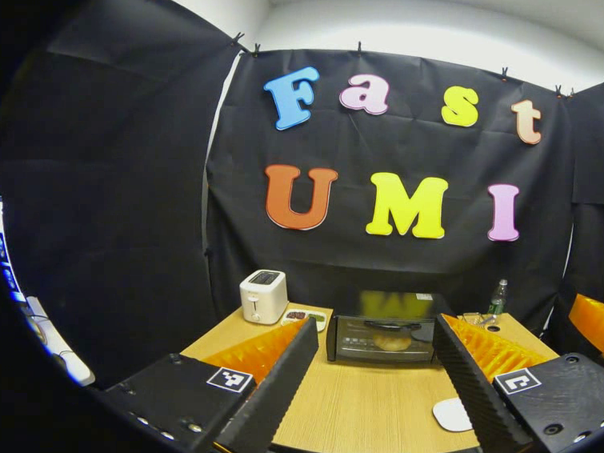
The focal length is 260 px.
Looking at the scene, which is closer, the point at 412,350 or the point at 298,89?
the point at 412,350

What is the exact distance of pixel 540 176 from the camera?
2.238 feet

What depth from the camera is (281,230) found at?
3.473ft

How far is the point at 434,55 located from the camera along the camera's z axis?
83.3 centimetres

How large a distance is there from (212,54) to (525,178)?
4.973ft

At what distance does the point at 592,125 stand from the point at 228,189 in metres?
1.646

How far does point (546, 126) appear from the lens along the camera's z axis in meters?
0.624

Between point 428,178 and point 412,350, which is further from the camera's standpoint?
point 428,178

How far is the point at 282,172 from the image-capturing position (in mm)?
1037

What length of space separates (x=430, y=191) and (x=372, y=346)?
2.276 ft

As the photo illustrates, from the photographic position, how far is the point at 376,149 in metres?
0.946

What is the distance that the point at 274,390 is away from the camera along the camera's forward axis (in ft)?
0.280

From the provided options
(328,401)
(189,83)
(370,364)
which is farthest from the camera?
(189,83)

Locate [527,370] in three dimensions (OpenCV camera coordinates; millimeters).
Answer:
(72, 63, 50)

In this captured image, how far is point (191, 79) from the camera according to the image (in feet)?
2.751

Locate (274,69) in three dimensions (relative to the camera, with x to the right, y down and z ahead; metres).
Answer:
(-0.198, -0.831, 1.018)

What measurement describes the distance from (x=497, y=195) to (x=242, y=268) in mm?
1148

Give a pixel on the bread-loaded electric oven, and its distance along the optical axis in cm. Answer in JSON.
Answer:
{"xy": [382, 338], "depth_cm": 56.9}
